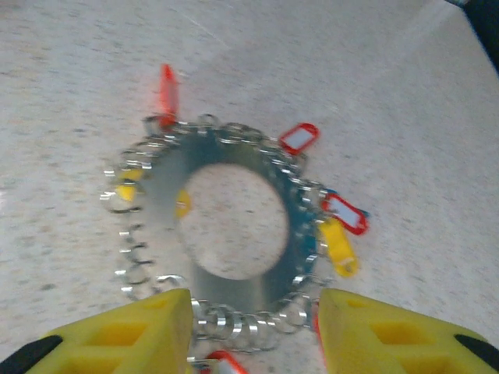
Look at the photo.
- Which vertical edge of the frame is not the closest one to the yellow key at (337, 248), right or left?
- Left
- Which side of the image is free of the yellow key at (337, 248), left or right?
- Left
